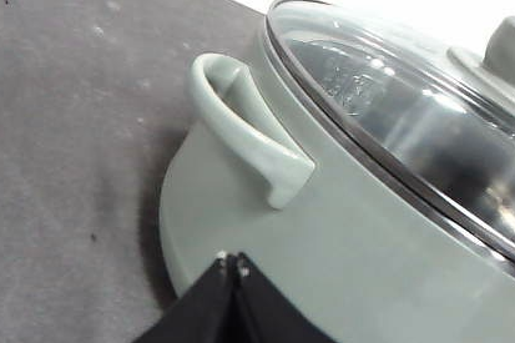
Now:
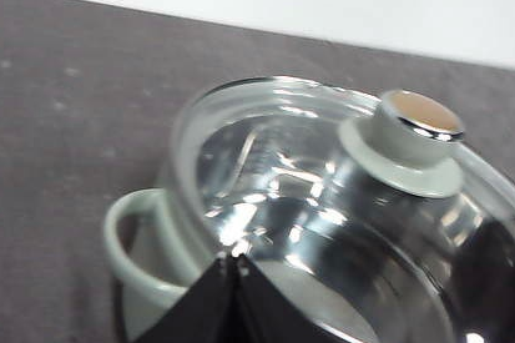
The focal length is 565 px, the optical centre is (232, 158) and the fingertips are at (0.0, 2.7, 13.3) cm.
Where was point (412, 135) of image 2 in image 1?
out of view
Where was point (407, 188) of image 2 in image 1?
out of view
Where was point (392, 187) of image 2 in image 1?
[505, 112]
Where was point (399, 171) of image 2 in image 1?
out of view
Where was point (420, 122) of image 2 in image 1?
out of view
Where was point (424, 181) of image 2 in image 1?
out of view
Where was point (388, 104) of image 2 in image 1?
out of view
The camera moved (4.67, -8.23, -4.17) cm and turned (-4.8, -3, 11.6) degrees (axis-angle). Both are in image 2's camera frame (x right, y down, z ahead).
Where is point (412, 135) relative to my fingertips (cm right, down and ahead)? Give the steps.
Match in image 1: out of view, so can't triangulate
Depth ≈ 27.8 cm
Right of the camera = (x - centre x) * depth / focal length = (412 - 232) * 27.8 / 565 = 8.9 cm
Down from the camera = (y - centre y) * depth / focal length = (135 - 158) * 27.8 / 565 = -1.1 cm
From the fingertips = (right, down, depth) - fingertips = (8.9, -1.1, 27.8) - (0.0, 2.7, 13.3) = (8.9, -3.8, 14.5) cm
Between the fingers? no
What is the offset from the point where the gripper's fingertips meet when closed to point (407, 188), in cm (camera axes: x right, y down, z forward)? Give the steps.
Match in image 1: out of view, so can't triangulate
Depth ≈ 28.2 cm
Right of the camera = (x - centre x) * depth / focal length = (407 - 232) * 28.2 / 565 = 8.7 cm
Down from the camera = (y - centre y) * depth / focal length = (188 - 158) * 28.2 / 565 = 1.5 cm
From the fingertips = (right, down, depth) - fingertips = (8.7, 1.5, 28.2) - (0.0, 2.7, 13.3) = (8.7, -1.2, 14.9) cm
Between the fingers? no
